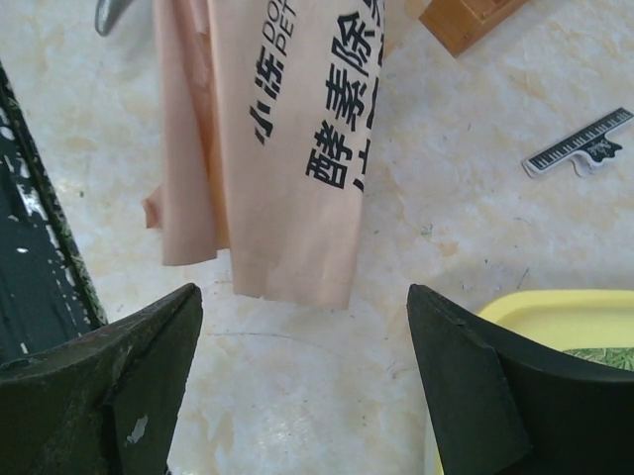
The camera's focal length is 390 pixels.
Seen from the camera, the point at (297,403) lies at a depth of 295 millimetres.
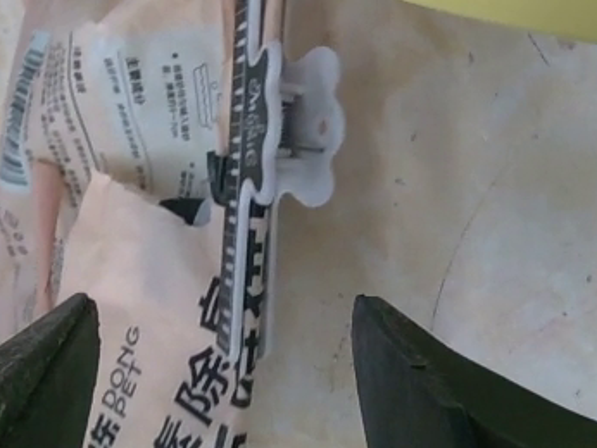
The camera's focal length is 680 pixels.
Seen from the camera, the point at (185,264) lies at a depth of 235 millimetres.
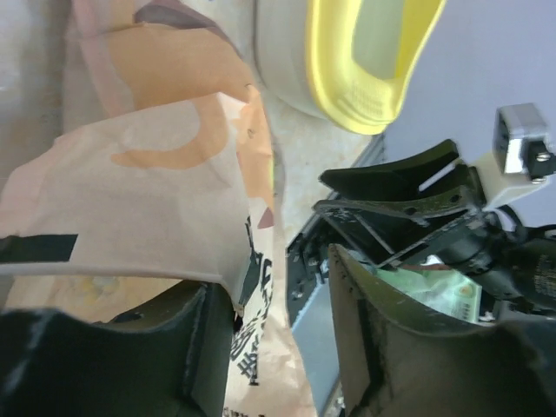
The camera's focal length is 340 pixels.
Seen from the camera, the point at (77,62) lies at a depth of 194 millimetres.
